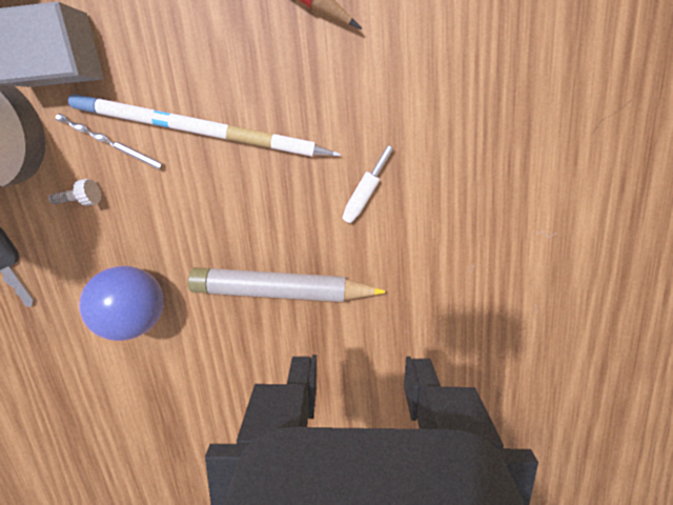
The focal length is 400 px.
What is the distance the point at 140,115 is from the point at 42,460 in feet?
0.886

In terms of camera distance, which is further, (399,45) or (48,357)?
(48,357)

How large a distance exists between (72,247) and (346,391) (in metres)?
0.196

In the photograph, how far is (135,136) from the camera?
22.2 centimetres

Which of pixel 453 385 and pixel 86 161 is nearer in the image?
pixel 86 161

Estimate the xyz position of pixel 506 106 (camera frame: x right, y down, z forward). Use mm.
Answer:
(90, -77, 211)

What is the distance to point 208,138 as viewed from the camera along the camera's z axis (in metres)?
0.221

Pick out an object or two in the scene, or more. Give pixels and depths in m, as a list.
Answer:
- ball [121,303]: 0.212 m
- marker [277,285]: 0.232 m
- block [46,45]: 0.187 m
- plug [365,188]: 0.218 m
- pen [198,126]: 0.212 m
- bolt [81,193]: 0.218 m

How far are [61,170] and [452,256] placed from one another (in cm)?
23.2

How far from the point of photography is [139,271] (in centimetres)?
22.7

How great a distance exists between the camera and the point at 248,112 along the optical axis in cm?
21.6

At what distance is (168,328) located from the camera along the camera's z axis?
0.853ft

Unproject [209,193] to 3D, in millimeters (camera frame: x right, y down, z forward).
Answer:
(-73, -34, 231)

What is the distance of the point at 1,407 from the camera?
0.933 ft

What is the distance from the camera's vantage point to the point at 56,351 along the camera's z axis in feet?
0.880

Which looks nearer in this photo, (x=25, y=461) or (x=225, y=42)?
(x=225, y=42)

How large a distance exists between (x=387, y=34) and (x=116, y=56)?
0.463 ft

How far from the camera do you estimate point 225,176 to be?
22.7cm
